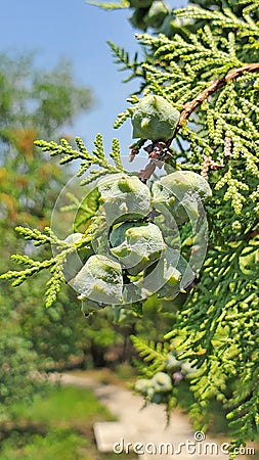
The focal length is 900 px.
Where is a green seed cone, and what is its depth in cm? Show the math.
Position in the image: (180, 194)
Edges: (153, 197), (210, 191)
Apparent size = √((210 − 153)² + (197 − 191)²) = 57 px
Actual size ≈ 1.8 cm
Distance from the camera = focal length × actual size ÷ apparent size = 900 × 1.8 ÷ 57 = 28.4 cm
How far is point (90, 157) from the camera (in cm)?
29.3
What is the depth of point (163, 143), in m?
0.285
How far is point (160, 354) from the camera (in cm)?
37.6
